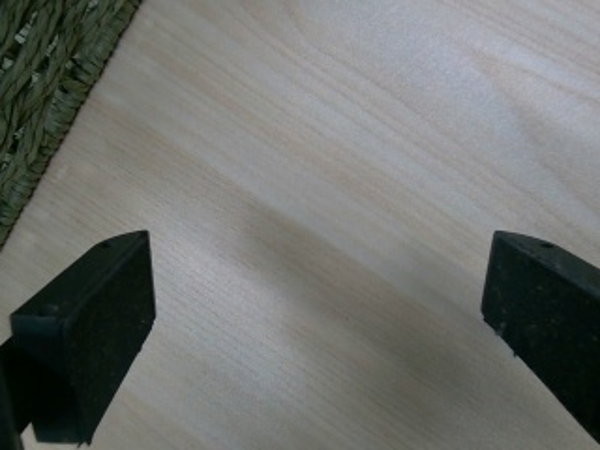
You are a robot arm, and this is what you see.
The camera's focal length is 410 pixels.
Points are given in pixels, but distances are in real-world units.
* **dist the spot at [362, 417] to the spot at [540, 287]:** 7.8 cm
* **d(the spot at [14, 180], the spot at [437, 96]):** 13.5 cm
* **measured depth of the spot at [437, 96]:** 12.2 cm
* **real distance the spot at [314, 90] to the spot at [450, 164]:** 4.7 cm
* **distance camera to the spot at [540, 287]:** 7.8 cm
* **the spot at [14, 180] depth (from camera):** 12.6 cm
* **distance from camera to the spot at [314, 90]:** 12.6 cm
